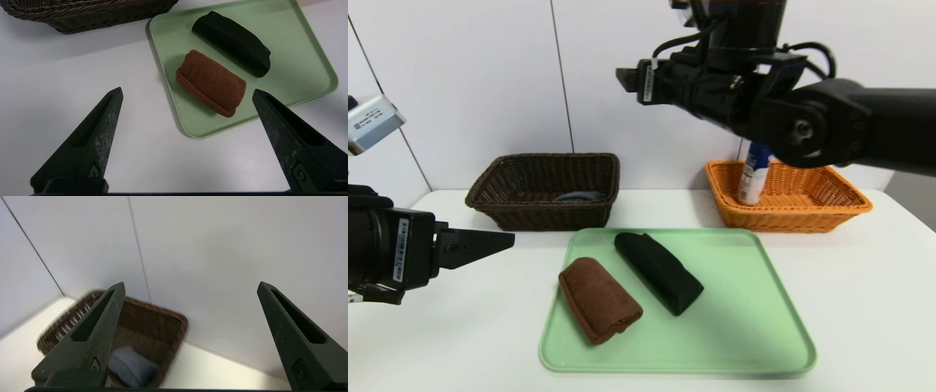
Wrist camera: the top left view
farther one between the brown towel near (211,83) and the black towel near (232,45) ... The black towel
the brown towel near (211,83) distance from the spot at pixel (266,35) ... 22.5 cm
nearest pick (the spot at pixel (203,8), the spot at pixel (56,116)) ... The spot at pixel (56,116)
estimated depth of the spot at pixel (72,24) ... 30.3 cm
